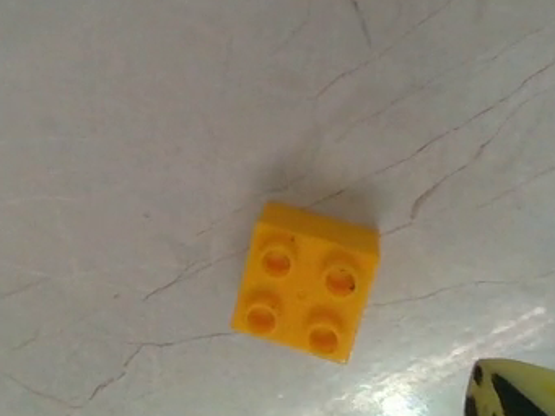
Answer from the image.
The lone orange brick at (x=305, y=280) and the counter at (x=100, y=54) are 3.3 inches apart.
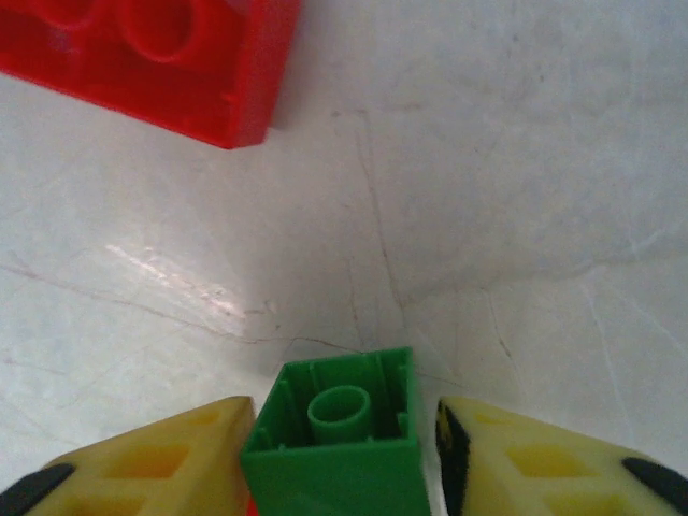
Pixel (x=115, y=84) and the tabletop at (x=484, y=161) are 2.7 inches apart.
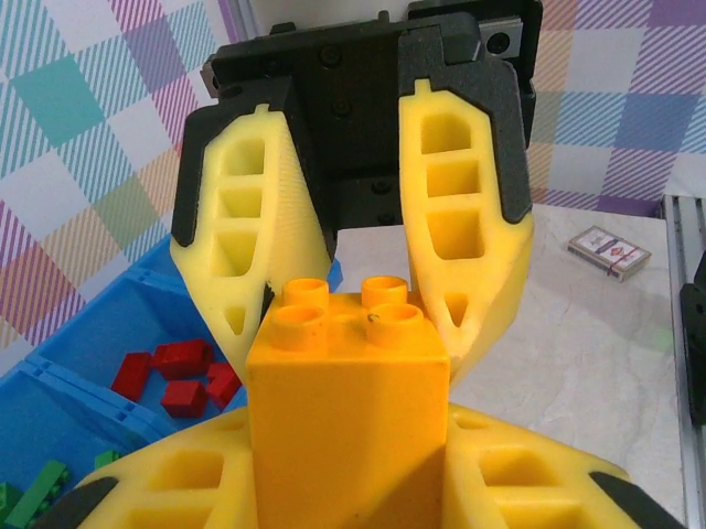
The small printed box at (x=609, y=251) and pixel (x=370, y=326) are 25.2 inches apart.
